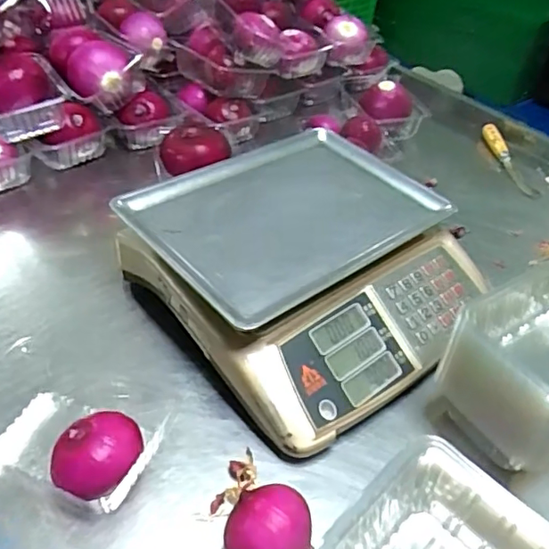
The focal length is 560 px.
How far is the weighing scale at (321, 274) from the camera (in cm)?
64.6
